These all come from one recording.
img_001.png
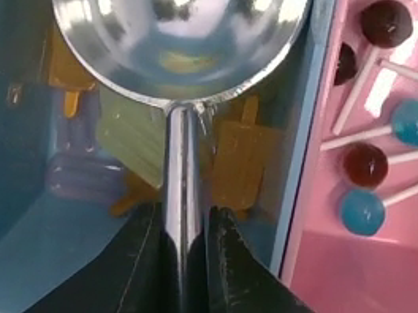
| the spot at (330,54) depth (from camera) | 12.1 centimeters |
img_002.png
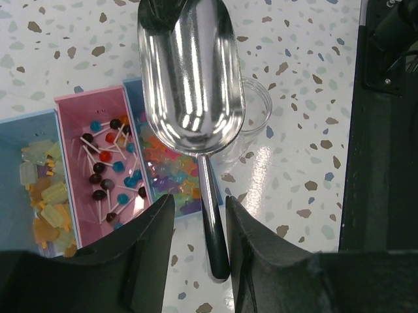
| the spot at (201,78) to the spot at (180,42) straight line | 2.8 centimeters |
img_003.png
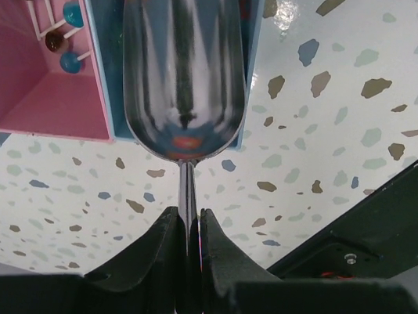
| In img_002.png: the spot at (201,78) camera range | 15.3 centimeters |
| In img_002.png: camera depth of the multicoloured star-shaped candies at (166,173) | 33.2 centimeters |
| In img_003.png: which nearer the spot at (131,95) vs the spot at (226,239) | the spot at (226,239) |
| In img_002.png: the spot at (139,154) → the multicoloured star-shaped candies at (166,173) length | 6.7 centimeters |
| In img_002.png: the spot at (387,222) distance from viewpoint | 35.4 centimeters |
